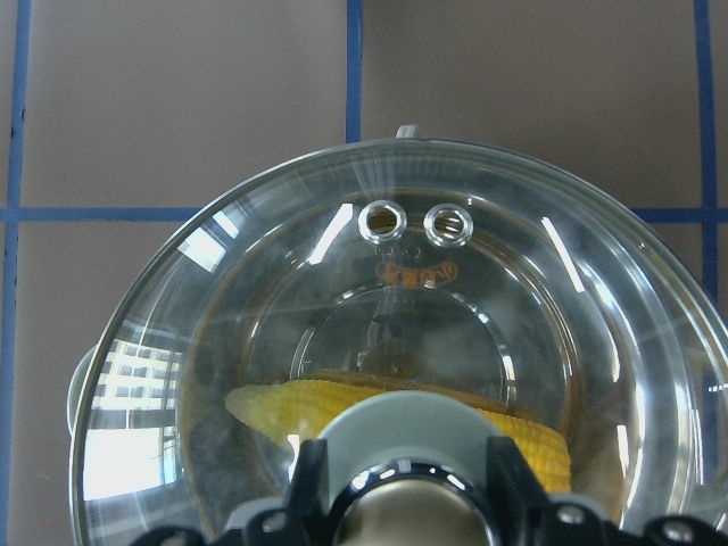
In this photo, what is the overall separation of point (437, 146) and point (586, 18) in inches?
8.56

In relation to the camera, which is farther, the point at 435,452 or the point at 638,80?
the point at 638,80

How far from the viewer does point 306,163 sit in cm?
22.9

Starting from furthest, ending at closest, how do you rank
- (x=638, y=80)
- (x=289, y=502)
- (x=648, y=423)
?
1. (x=638, y=80)
2. (x=648, y=423)
3. (x=289, y=502)

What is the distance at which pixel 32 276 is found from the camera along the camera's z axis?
37.3 centimetres

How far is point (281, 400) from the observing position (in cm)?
28.3

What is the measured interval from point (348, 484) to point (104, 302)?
0.966 ft

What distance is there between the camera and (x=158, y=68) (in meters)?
0.375

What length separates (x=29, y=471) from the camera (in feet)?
1.200

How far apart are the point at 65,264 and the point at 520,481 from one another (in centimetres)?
35.6

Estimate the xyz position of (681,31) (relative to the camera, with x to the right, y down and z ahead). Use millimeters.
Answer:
(212, -163, 357)

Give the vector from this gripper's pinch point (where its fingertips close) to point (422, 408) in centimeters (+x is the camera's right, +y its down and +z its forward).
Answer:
(0.5, -1.7, 0.2)

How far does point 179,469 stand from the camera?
0.777ft

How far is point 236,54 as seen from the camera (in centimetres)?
37.2

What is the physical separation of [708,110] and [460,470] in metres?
0.334

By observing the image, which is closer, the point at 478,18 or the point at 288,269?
the point at 288,269

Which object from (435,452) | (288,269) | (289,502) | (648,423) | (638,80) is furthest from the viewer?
(638,80)

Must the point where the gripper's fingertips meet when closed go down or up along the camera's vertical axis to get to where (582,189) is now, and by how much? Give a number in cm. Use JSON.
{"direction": "up", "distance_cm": 9.2}

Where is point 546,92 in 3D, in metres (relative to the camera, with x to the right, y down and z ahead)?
(0.120, -0.121, 0.360)

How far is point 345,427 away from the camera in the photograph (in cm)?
15.8

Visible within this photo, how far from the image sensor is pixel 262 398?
27.9 centimetres

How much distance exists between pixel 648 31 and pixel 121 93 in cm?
37.1

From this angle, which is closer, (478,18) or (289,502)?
(289,502)

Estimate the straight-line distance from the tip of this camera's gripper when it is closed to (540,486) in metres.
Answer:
0.047

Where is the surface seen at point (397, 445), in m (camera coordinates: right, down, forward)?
(0.008, 0.051, 0.152)

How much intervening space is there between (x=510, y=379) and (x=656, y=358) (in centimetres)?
9.0

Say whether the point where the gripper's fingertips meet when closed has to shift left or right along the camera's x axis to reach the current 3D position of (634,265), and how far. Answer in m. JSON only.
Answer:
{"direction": "right", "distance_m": 0.094}
